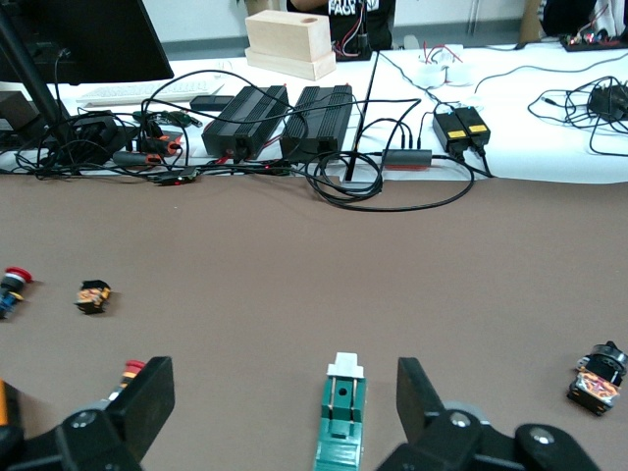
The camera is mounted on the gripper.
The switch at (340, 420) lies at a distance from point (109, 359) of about 12.9 inches.
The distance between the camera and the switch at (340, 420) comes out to 15.1 inches.
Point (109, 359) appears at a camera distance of 19.9 inches.
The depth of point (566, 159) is 27.7 inches.
